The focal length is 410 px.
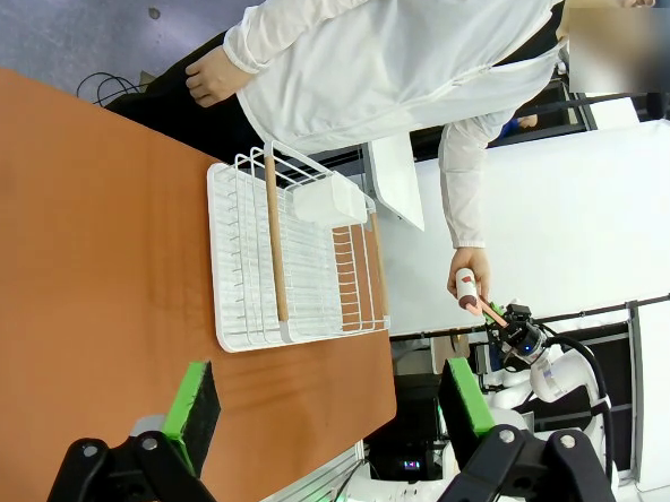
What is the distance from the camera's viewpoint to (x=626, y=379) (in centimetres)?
315.7

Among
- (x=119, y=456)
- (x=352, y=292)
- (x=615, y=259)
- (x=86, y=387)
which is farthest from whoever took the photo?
(x=615, y=259)

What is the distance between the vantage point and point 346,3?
553 mm

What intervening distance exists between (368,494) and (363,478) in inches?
2.54

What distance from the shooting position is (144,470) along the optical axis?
84 mm

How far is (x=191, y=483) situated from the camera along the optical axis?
3.23 inches

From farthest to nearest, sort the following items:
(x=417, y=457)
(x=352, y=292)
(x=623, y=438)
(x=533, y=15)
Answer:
(x=623, y=438), (x=417, y=457), (x=352, y=292), (x=533, y=15)

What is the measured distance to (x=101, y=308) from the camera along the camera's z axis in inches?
16.95

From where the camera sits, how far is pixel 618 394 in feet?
10.475

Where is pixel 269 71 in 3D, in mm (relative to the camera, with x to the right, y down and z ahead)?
(-116, -324, 687)

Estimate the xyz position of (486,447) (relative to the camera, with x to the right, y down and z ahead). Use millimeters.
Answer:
(40, 52, 95)

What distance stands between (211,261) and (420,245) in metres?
1.647

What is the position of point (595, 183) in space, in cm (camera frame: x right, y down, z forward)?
(142.7, -37.0, 191.1)

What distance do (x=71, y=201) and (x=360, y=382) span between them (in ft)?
2.706

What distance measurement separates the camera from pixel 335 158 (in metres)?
2.415

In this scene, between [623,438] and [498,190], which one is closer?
[498,190]

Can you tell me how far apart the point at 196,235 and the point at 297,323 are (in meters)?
0.296

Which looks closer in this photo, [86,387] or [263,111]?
[86,387]

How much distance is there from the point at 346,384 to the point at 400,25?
0.786m

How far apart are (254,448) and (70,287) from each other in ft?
1.295

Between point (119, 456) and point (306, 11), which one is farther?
point (306, 11)

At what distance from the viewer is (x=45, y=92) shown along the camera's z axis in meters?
0.387

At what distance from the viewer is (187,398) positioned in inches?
4.62
